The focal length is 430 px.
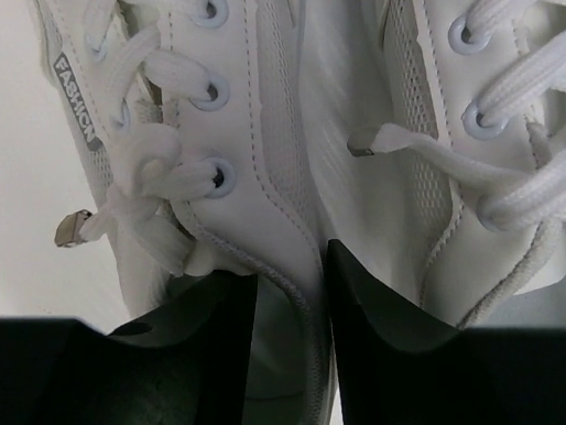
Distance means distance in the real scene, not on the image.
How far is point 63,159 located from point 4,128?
27 mm

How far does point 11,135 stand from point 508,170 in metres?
0.189

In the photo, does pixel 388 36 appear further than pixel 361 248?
No

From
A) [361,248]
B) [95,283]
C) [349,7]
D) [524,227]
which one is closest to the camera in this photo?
[524,227]

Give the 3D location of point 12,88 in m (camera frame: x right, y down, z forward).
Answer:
(-0.110, -0.050, 0.176)

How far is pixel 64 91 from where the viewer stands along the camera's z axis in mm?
118

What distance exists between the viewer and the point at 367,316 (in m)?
0.083

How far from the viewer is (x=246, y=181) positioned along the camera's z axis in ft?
0.317

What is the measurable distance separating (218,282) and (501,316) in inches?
4.68

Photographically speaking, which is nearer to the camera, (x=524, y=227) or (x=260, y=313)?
(x=524, y=227)

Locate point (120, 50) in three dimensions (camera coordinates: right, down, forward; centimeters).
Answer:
(-3.7, -3.8, 9.9)

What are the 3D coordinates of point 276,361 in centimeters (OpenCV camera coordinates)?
(-0.2, 4.2, 12.4)

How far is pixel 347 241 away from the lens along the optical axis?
182 millimetres

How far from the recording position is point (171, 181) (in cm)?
9.0

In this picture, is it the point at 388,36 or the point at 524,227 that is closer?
the point at 524,227

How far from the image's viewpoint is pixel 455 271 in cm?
9.8

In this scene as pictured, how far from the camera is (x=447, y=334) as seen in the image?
73 millimetres

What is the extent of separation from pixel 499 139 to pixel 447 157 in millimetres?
12

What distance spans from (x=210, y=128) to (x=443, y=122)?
0.170ft

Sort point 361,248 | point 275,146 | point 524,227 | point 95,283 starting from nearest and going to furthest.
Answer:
point 524,227, point 275,146, point 361,248, point 95,283

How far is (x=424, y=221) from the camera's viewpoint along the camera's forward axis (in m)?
0.105

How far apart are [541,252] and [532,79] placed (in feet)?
0.116

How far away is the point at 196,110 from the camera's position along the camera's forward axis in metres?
0.094
